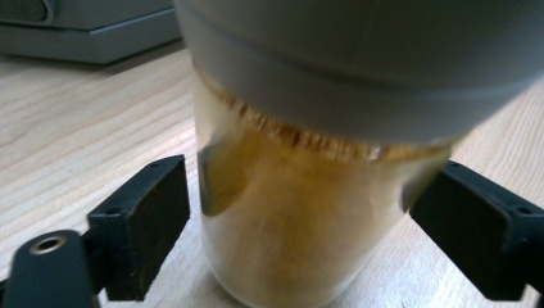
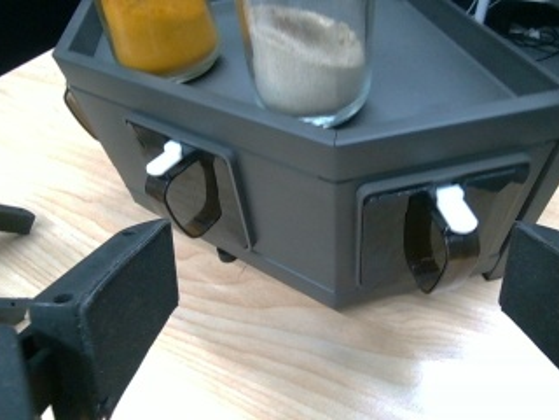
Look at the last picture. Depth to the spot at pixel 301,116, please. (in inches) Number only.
6.3
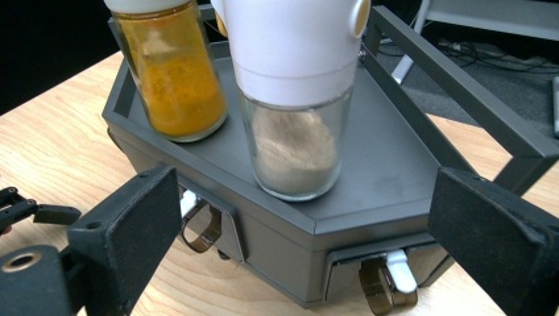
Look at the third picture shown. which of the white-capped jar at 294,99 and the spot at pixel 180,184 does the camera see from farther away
spot at pixel 180,184
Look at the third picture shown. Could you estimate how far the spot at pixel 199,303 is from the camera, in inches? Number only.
9.1
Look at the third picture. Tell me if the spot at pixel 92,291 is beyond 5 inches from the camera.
No.
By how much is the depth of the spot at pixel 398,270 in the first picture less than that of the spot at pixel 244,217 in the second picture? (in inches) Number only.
4.6
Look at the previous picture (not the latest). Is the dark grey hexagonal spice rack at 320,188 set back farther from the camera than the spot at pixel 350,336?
No.
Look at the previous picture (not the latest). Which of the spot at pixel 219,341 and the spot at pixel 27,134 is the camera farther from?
spot at pixel 27,134
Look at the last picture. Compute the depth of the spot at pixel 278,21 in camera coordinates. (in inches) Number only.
3.9
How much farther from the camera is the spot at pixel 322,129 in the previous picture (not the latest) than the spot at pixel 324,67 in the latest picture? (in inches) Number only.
1.2
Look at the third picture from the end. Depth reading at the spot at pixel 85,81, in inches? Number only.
5.5
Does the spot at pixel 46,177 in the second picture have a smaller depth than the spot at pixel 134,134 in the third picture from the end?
No.
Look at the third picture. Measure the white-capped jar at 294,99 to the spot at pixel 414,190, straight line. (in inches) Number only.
4.1
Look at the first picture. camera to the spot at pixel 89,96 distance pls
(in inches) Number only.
5.2
